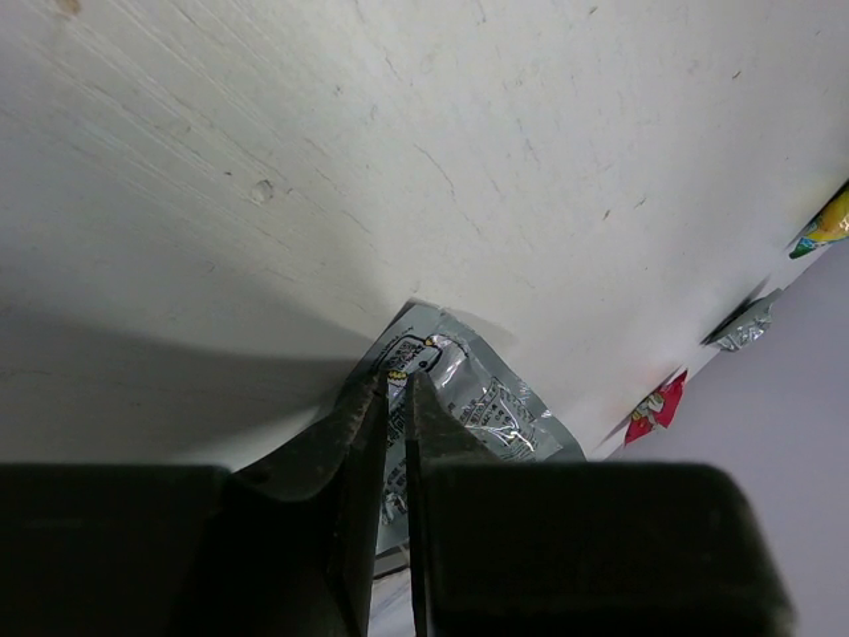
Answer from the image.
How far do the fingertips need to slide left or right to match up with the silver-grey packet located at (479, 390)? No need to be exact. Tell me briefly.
Estimate: 1 inch right.
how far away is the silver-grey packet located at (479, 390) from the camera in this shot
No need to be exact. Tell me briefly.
I'd estimate 7 inches.
